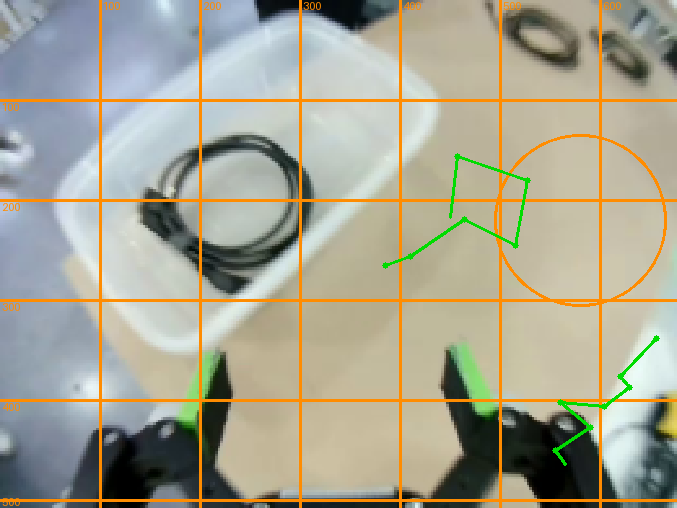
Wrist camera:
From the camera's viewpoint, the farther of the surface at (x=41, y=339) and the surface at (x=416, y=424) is the surface at (x=41, y=339).
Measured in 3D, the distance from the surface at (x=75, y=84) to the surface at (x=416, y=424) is 217.8 cm.
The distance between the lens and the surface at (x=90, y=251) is 27.0 cm.
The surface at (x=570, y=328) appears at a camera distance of 39.4 cm.
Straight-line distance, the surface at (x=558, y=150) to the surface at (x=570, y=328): 25.2 cm.
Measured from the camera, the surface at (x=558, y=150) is 46.8 cm away.
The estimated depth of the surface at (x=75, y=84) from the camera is 153.6 cm.
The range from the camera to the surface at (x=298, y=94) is 44.5 cm.
